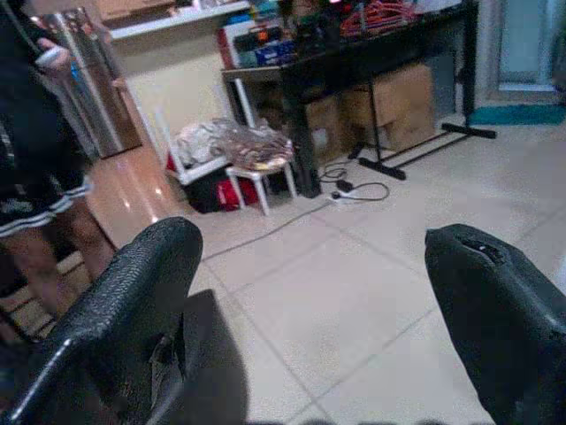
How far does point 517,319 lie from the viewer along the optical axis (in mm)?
66

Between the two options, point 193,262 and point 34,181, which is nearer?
point 193,262

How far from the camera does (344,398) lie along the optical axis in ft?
2.941

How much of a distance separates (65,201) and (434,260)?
3.773 ft

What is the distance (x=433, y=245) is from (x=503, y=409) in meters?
0.039

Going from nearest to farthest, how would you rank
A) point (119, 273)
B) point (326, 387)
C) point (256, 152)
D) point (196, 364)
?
point (119, 273)
point (196, 364)
point (326, 387)
point (256, 152)

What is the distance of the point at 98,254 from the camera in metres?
1.167

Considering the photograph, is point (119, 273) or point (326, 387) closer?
point (119, 273)

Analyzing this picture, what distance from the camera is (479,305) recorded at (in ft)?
0.250

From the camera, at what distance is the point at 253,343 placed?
1.119 metres

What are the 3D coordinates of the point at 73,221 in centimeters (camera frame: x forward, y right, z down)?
(108.5, -64.8, 2.6)

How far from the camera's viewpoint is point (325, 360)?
1003 mm

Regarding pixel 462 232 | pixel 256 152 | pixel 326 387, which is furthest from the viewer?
pixel 256 152

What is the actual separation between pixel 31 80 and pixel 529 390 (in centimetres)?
120.2

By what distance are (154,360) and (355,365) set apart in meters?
0.995

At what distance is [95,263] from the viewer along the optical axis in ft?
3.837

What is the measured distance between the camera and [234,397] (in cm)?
85.8

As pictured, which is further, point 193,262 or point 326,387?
point 326,387

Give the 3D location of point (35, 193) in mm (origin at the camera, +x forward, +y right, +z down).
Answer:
(965, -681, -53)

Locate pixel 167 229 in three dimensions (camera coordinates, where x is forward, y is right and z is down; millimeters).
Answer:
(88, -29, 4)

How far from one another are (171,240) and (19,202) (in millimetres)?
1092

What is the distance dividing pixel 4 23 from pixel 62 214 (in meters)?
0.516

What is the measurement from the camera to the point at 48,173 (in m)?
0.988
